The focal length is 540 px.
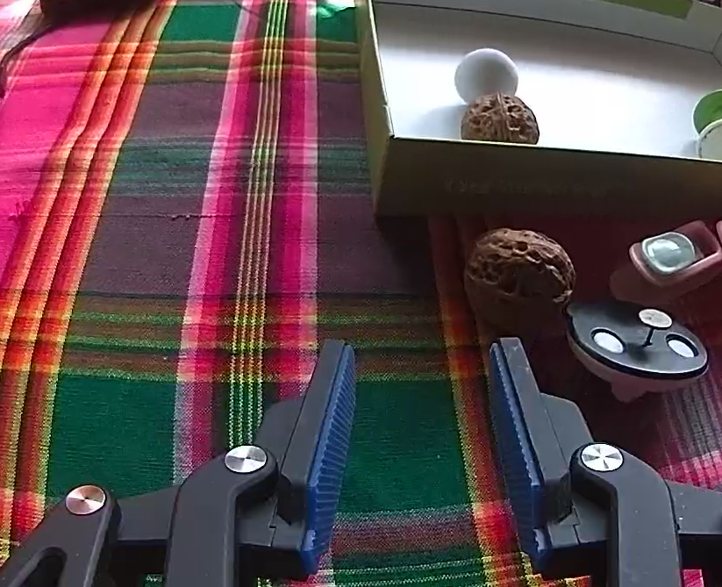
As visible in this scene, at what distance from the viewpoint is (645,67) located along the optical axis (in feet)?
0.819

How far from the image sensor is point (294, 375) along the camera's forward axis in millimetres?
147

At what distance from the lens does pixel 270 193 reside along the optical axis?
17.9 cm

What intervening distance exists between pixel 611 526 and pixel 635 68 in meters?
0.265

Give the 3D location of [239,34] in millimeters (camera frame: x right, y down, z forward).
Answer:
(-60, -119, 229)

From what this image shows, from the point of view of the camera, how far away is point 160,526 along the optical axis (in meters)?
0.074

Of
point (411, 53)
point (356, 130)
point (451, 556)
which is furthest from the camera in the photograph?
point (411, 53)

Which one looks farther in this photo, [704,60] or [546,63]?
[704,60]

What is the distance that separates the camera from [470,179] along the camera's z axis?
0.162 meters

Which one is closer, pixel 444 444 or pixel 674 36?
pixel 444 444

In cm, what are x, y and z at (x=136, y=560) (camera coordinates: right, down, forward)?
(-3.5, 4.2, 7.1)

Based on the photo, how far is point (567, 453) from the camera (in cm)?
8.2

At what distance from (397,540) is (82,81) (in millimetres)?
216

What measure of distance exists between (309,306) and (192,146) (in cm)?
8.0

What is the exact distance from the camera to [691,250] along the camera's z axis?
0.504 ft

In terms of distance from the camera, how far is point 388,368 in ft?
0.493

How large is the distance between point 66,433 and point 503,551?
0.119 m

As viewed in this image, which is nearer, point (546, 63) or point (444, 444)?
point (444, 444)

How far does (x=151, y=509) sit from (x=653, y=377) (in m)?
0.121

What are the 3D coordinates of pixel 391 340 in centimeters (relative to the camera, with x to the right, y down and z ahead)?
(0.9, 1.3, 15.5)

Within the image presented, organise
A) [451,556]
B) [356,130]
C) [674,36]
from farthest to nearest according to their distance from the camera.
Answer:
[674,36]
[356,130]
[451,556]

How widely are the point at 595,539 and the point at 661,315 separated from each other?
91 millimetres

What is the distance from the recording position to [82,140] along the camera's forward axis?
0.184m
